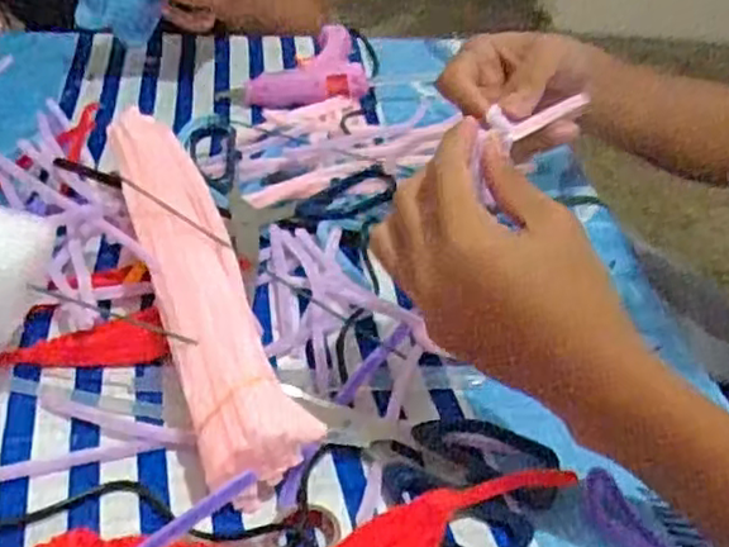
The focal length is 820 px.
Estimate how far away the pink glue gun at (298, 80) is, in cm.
71.4
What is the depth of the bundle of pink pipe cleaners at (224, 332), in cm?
46.5
